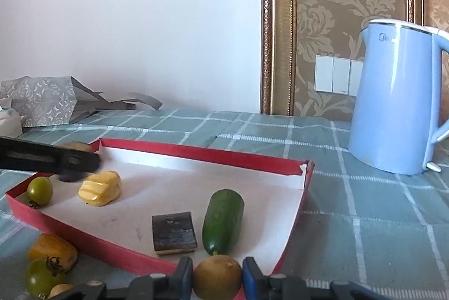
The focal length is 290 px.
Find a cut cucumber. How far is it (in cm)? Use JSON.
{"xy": [225, 212], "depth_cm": 25.0}
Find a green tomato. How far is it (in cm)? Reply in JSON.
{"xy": [39, 189], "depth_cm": 30.2}
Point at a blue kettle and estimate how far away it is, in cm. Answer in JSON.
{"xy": [396, 131], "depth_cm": 36.5}
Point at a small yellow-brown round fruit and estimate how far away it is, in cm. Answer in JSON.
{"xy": [218, 273], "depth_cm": 12.3}
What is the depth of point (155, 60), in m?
0.803
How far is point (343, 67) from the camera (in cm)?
60.5
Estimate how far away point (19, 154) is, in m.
0.149
